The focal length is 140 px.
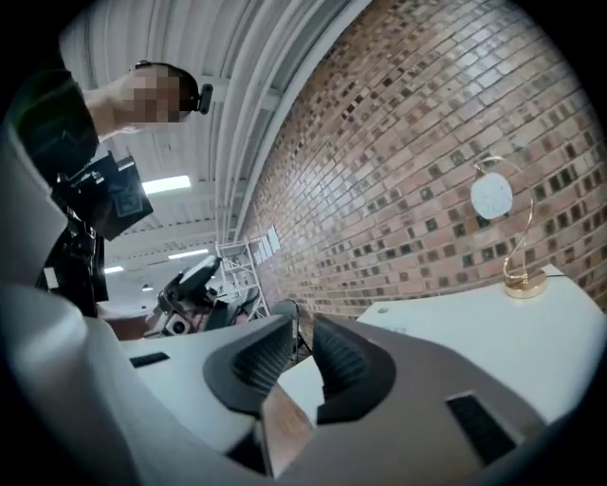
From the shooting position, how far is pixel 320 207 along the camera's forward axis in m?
0.951

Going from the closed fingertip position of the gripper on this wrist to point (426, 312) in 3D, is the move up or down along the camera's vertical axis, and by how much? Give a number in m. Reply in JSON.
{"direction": "down", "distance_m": 0.205}

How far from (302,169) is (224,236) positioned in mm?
3368

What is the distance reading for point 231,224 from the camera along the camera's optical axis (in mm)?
3464

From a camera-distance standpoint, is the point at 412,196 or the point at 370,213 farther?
the point at 370,213

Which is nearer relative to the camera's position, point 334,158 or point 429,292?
point 429,292

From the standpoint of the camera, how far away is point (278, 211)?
1456 millimetres

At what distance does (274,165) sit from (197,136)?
114.5cm

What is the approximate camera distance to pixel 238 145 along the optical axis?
1325 mm

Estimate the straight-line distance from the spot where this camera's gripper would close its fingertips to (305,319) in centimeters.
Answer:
149.8

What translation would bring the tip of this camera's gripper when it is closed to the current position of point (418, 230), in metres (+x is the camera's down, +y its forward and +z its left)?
(-0.103, 0.390, -0.481)

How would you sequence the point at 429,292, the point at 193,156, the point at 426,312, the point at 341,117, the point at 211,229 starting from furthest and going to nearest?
the point at 211,229 > the point at 193,156 > the point at 341,117 > the point at 429,292 > the point at 426,312

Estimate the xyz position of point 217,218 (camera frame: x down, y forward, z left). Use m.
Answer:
(-0.476, 2.645, 1.734)

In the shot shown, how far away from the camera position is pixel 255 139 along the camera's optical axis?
65.46 inches

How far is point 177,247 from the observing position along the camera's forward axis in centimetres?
343.7

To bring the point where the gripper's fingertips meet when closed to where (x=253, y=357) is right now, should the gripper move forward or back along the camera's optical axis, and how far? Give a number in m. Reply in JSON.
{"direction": "back", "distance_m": 0.044}

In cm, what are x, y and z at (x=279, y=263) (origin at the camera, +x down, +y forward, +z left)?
(24.8, 165.9, 28.1)

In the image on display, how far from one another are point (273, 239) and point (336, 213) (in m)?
1.002

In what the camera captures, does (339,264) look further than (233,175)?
No

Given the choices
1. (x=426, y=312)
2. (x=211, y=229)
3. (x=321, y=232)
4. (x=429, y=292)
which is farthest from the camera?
(x=211, y=229)

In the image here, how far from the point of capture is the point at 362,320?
0.560m

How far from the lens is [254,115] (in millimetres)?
1051

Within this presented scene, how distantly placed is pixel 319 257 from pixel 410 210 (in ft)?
2.239

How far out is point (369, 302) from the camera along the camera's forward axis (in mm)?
754

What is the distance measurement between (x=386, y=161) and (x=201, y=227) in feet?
12.822

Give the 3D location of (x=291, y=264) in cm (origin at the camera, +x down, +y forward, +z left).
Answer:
(22.2, 142.4, 11.6)

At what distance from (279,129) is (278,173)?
1.442 feet
